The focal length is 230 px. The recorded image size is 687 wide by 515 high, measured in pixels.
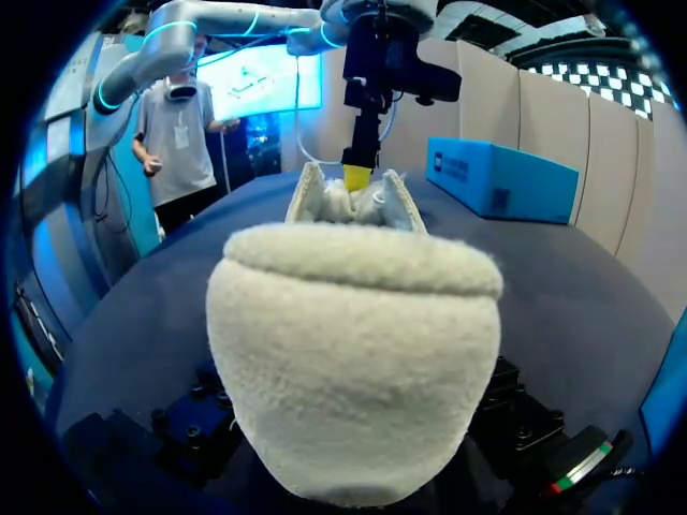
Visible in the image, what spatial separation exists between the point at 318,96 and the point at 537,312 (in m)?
1.992

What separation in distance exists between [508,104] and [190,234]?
240.6 cm

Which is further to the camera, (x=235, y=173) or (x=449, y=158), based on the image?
(x=235, y=173)

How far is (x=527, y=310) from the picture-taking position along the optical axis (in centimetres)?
16.9

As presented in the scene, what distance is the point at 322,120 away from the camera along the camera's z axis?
1.622m

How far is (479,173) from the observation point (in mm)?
360

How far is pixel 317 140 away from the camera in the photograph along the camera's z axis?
171.8 cm

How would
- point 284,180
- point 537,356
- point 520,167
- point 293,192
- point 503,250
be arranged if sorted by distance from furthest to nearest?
1. point 284,180
2. point 293,192
3. point 520,167
4. point 503,250
5. point 537,356

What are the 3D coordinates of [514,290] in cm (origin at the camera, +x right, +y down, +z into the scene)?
(16.4, 2.8, 19.6)

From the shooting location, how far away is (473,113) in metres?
1.368

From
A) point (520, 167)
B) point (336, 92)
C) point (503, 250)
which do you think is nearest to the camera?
point (503, 250)

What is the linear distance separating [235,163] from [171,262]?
5.913ft

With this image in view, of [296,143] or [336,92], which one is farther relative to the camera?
[296,143]

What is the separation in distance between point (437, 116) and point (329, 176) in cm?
134.4

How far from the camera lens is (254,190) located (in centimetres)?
62.0

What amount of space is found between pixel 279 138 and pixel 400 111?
109.9cm

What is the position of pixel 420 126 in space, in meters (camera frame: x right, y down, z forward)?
(0.490, -1.102, 1.522)

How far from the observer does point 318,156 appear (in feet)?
5.888

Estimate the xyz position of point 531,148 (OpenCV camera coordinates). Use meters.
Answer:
(1.677, -1.119, 1.499)

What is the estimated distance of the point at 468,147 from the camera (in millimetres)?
381

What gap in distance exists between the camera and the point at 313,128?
5.441 ft

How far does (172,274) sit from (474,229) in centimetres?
46.2

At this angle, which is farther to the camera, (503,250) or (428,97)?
(503,250)
